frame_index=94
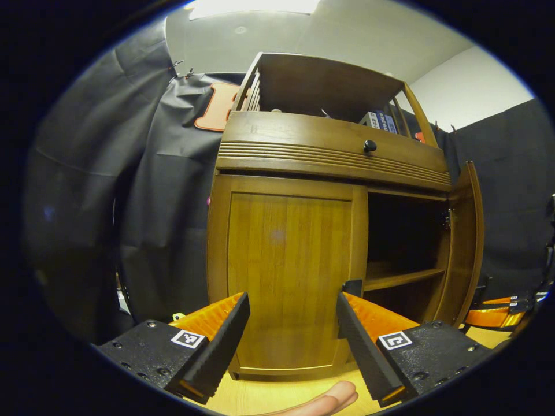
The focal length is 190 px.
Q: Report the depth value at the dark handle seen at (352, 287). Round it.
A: I'd say 0.12 meters.
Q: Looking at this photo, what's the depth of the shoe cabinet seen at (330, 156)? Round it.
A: Maybe 0.14 meters.
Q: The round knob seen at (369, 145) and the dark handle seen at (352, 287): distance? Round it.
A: They're about 0.14 meters apart.
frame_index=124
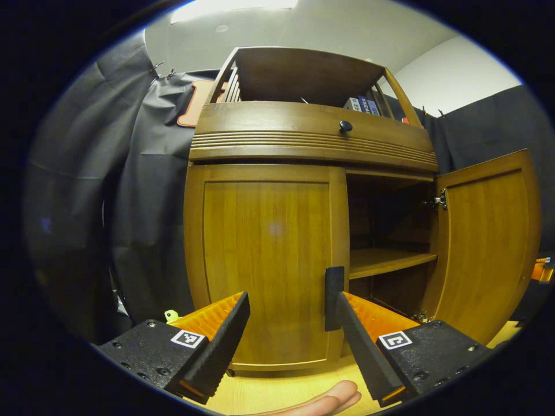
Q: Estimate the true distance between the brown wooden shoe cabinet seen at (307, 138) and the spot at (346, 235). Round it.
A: Around 0.09 meters, point to point.
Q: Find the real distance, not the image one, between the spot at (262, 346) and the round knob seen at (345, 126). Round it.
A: About 0.22 meters.
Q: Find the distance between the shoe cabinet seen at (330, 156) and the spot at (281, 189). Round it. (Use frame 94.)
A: Looks like 0.05 meters.
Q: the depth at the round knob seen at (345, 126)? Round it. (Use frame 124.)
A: 0.14 meters or so.
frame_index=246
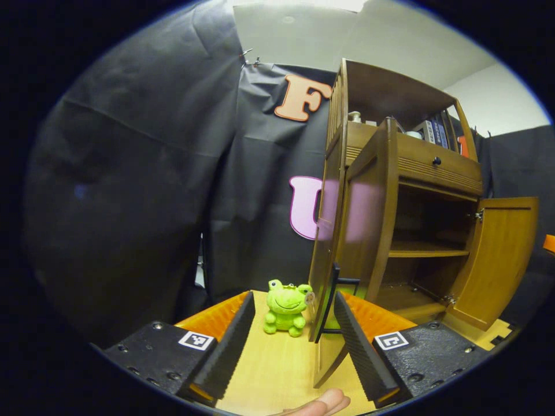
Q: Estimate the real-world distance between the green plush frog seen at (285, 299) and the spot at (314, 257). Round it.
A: Approximately 0.25 meters.
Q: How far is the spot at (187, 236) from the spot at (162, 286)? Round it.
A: Best guess: 0.19 meters.
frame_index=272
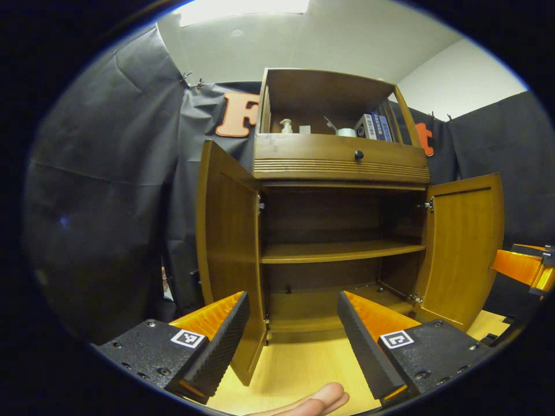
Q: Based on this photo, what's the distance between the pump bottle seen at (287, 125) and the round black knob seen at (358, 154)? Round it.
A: I get 0.39 meters.
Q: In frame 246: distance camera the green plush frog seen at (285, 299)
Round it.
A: Somewhere near 0.46 meters.
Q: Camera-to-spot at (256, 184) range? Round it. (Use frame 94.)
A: The camera is 0.13 meters from the spot at (256, 184).
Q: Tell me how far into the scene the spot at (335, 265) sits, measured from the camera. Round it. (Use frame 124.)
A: It's roughly 0.12 meters from the lens.
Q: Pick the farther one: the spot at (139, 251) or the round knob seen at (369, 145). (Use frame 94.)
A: The spot at (139, 251) is the more distant one.
